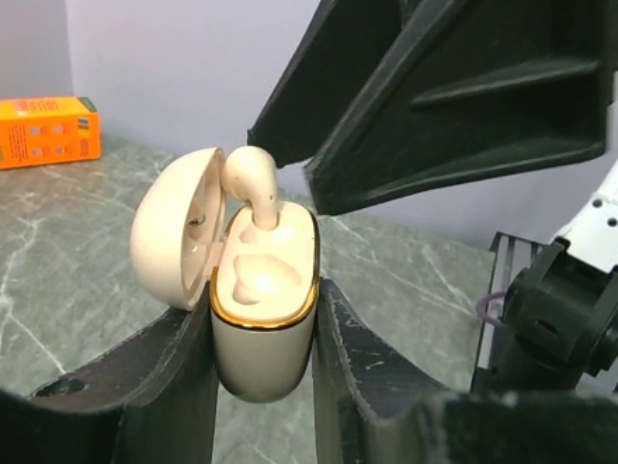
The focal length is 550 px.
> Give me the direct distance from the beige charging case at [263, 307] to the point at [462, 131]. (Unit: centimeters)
7.6 centimeters
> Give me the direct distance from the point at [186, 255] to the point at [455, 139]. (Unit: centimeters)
8.1 centimeters
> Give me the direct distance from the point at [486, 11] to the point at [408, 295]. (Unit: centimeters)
49.8 centimeters
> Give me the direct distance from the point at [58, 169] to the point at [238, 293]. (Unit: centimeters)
71.7 centimeters
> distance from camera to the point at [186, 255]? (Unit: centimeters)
10.9 centimeters
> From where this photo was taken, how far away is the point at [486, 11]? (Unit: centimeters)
13.6 centimeters
